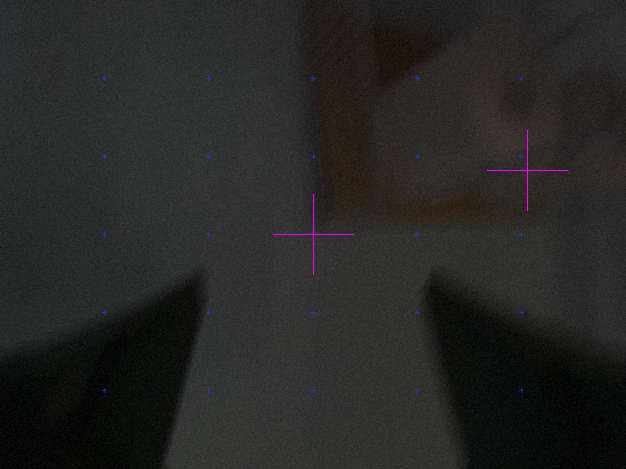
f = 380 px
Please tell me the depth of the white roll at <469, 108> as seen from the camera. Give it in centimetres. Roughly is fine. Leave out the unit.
24
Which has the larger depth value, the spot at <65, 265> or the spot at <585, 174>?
spot at <585, 174>
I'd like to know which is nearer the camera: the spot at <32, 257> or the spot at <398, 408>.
spot at <32, 257>
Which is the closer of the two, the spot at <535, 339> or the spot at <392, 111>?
spot at <535, 339>
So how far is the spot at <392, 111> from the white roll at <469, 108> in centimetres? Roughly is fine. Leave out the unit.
6
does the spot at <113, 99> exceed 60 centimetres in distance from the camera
no
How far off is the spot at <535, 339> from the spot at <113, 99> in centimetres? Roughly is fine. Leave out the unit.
26
